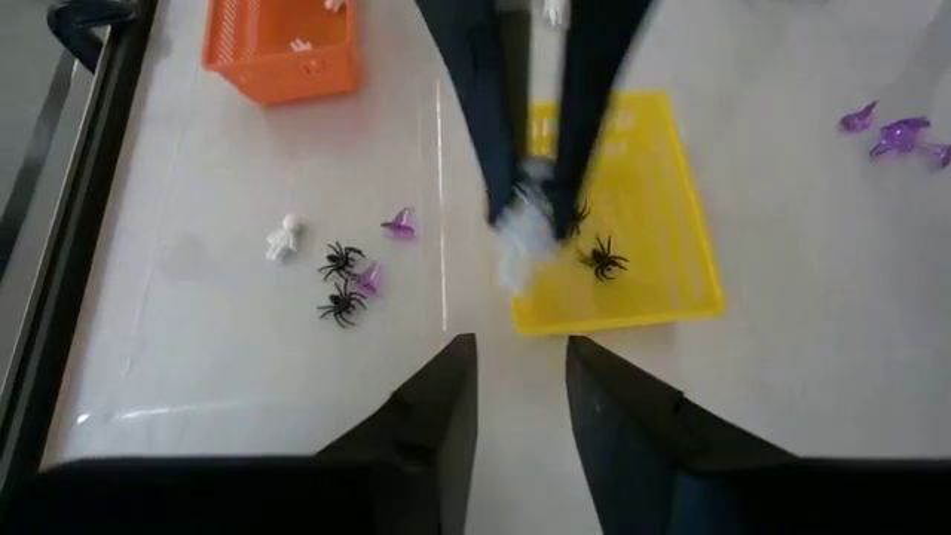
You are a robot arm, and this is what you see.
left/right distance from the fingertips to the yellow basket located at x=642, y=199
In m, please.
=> right 0.102 m
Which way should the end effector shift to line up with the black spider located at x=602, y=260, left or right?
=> right
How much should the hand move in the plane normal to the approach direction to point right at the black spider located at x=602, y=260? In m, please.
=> right 0.071 m; down 0.047 m
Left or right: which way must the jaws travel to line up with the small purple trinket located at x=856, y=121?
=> right
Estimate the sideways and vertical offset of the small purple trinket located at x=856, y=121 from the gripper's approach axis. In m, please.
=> right 0.267 m; up 0.041 m
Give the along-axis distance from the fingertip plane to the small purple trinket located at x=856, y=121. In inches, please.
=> 10.7 in
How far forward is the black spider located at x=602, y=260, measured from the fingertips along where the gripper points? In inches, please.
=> 8.2 in
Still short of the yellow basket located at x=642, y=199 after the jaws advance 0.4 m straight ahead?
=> no
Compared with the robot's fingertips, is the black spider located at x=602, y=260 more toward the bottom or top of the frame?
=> top
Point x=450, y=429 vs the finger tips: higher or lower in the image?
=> lower
